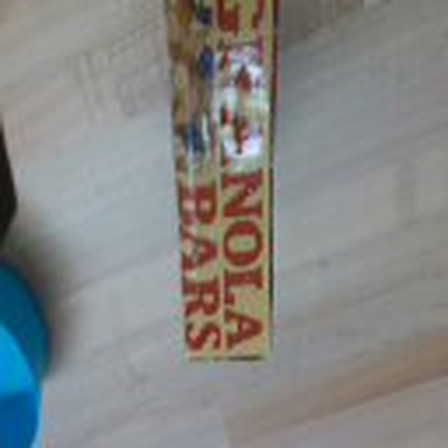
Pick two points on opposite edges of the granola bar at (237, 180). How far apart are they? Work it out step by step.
Real span ≈ 3.0 cm
Edge pixels: (176, 180), (271, 180)
Apparent span = 271 - 176 = 95 px
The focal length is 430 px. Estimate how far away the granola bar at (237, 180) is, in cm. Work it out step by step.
Distance from the camera = focal length × real span / apparent span = 430 × 3.0 / 95 = 13.6 cm
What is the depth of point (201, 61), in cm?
12.7
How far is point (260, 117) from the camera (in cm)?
13.3
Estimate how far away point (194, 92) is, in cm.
13.0
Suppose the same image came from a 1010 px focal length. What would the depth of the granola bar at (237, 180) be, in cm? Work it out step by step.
Distance from the camera = focal length × real span / apparent span = 1010 × 3.0 / 95 = 31.9 cm
